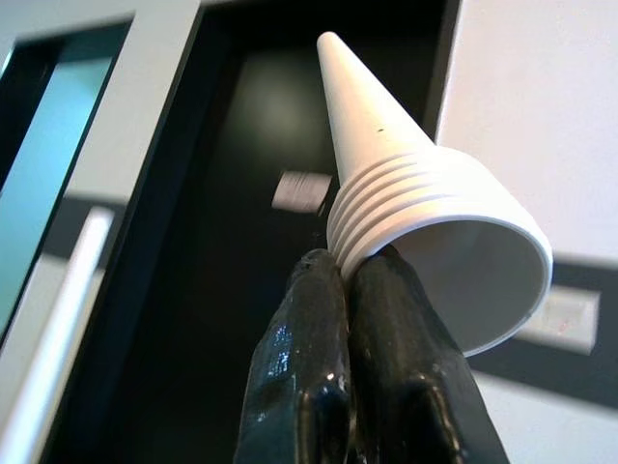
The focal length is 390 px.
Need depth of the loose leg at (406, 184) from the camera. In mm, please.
85
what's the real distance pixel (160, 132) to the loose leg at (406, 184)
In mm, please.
1116
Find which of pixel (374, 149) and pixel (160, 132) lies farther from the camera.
pixel (160, 132)
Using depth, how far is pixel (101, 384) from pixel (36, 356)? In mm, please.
731
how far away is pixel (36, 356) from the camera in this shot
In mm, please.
372
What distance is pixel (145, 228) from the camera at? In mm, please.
1077
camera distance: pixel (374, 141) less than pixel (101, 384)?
yep
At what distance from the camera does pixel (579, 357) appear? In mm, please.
549
